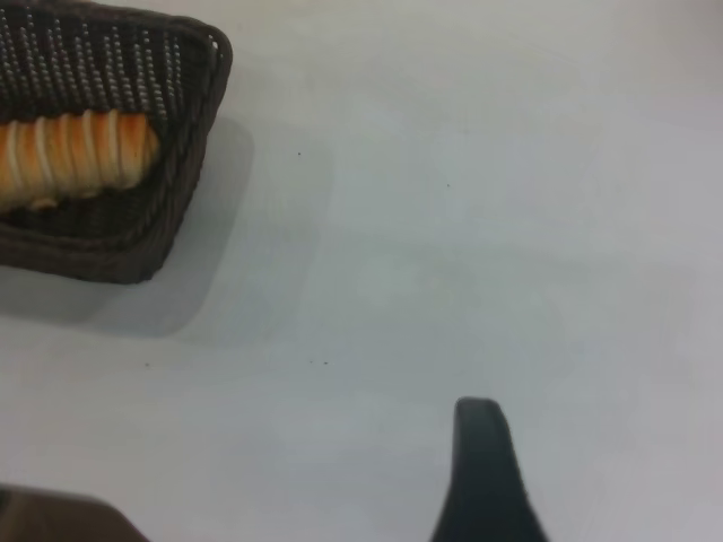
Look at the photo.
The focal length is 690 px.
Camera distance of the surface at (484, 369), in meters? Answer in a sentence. The depth of the surface at (484, 369) is 0.462 meters.
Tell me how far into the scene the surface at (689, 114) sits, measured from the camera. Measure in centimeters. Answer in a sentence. The z-distance from the camera to the surface at (689, 114) is 58.5 centimeters.
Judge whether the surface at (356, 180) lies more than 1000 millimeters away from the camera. No.
